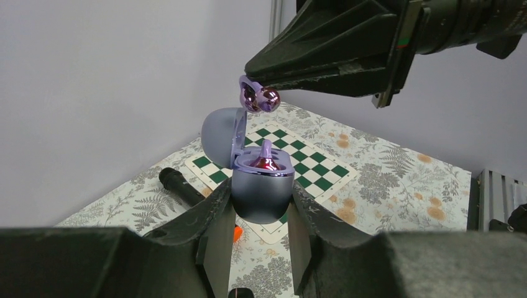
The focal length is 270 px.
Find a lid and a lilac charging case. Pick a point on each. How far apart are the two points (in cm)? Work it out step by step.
Lid: pixel (224, 127), depth ≈ 10.7 cm
Lilac charging case: pixel (262, 186), depth ≈ 10.8 cm
Offset across the image ≈ 2.8 cm
Depth offset = 10.8 - 10.7 = 0.1 cm
Total distance = √(offset across the image² + depth offset²) = √(2.8² + 0.1²) = 2.8 cm
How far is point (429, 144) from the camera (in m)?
0.814
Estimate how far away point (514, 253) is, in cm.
3.2
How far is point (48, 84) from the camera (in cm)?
43.3
